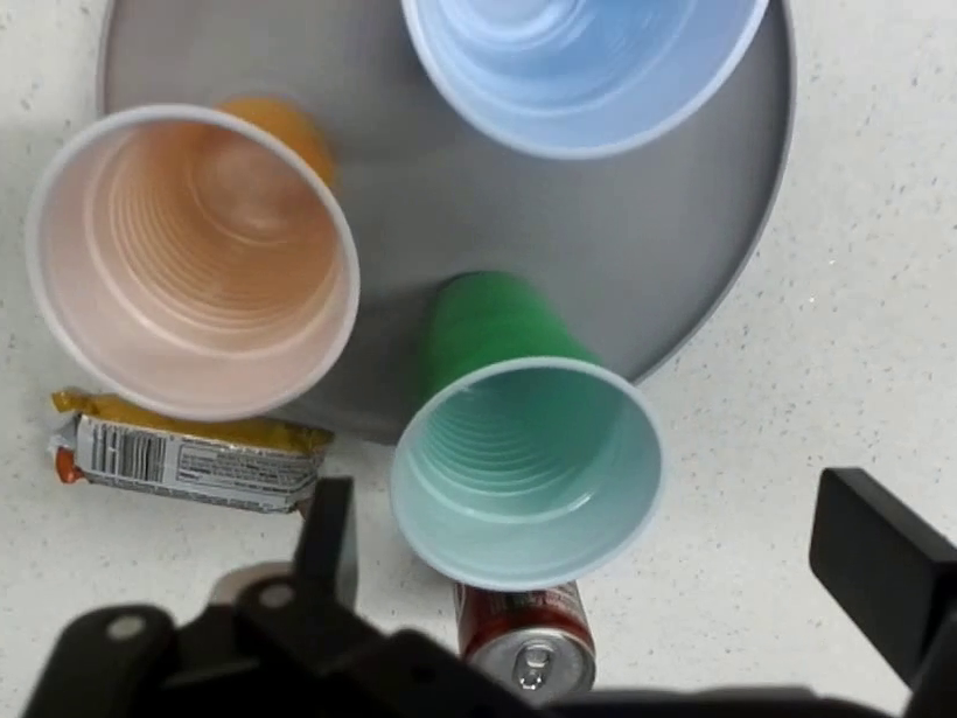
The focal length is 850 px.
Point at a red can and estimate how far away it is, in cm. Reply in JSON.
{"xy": [524, 628], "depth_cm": 33.9}
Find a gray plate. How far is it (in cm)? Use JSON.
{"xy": [628, 231], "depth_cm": 36.1}
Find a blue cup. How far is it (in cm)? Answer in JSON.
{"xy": [575, 77], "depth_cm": 26.7}
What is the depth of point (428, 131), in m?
0.338
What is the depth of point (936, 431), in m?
0.425
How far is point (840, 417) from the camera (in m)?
0.419
